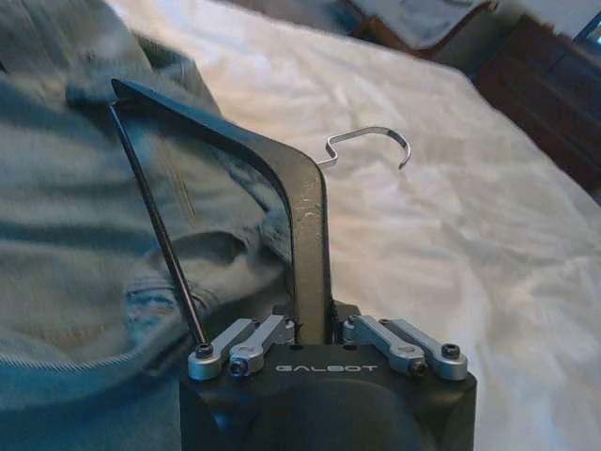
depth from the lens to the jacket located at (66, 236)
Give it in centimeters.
Approx. 32.3cm
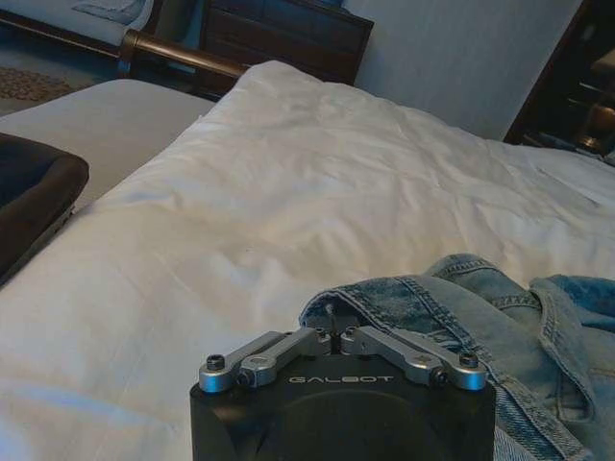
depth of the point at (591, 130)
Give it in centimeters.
Approx. 215.4cm
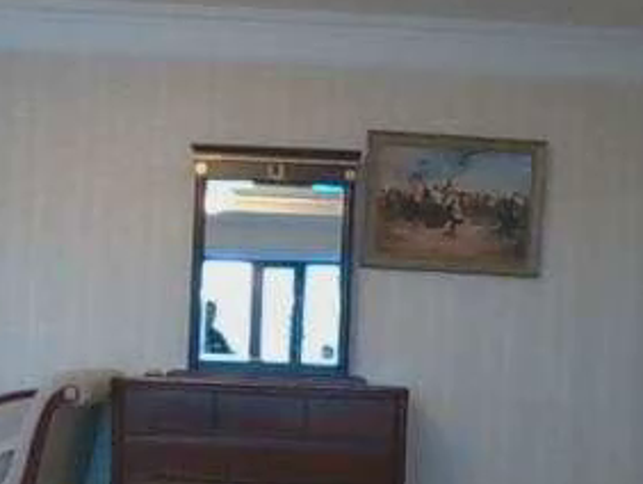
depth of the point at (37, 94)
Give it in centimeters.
Approx. 407.2cm
